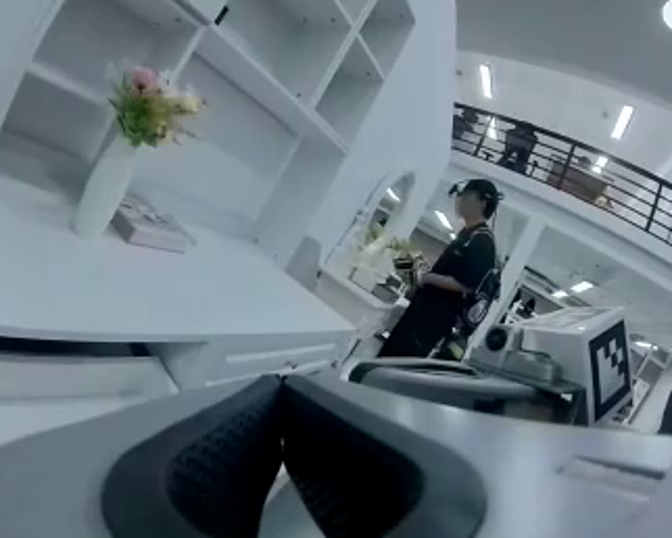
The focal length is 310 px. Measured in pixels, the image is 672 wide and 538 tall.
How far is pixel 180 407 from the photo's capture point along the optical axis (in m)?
0.080

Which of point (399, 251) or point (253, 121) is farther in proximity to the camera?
point (399, 251)

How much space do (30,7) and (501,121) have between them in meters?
6.112

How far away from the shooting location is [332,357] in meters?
1.086

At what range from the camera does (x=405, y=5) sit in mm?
1006

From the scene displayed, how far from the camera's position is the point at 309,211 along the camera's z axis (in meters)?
1.232

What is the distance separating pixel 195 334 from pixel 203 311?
0.086 metres

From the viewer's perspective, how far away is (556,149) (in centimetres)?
427.1

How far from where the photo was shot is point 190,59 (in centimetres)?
76.0

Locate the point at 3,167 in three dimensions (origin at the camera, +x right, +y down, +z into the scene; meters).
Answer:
(-0.756, -0.212, 0.456)

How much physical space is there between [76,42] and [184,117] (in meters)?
0.432

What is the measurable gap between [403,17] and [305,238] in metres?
1.160

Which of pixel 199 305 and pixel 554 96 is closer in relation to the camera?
pixel 199 305

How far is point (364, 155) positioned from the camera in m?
1.722

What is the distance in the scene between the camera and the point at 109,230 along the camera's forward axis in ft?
1.956

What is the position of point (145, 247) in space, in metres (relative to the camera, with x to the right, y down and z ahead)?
(-0.441, -0.043, 0.646)

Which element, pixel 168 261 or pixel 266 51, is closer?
pixel 168 261
